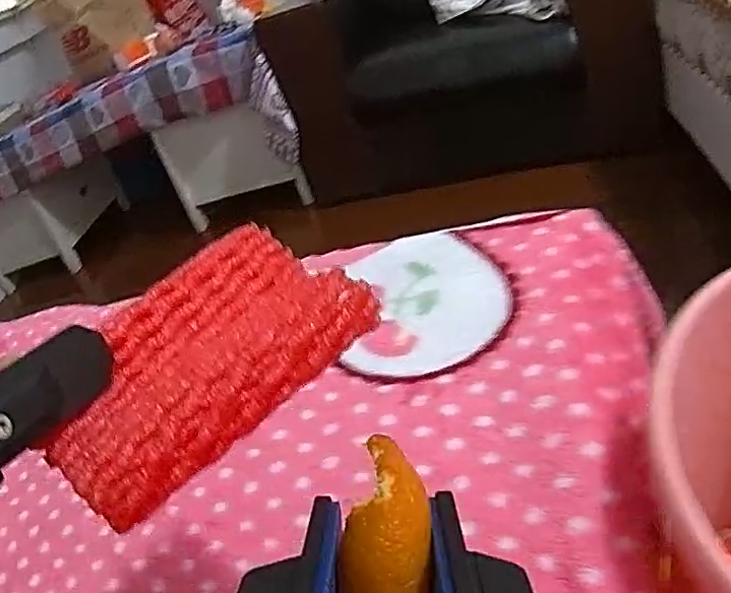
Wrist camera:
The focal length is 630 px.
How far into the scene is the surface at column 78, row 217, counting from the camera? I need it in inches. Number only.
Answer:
79.1
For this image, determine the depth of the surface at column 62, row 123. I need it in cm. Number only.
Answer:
161.8
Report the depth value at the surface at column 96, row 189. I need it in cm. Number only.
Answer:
211.6
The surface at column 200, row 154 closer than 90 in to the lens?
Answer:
yes
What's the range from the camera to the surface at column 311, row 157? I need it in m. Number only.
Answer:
1.571
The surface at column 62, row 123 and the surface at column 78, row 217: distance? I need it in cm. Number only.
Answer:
46.7
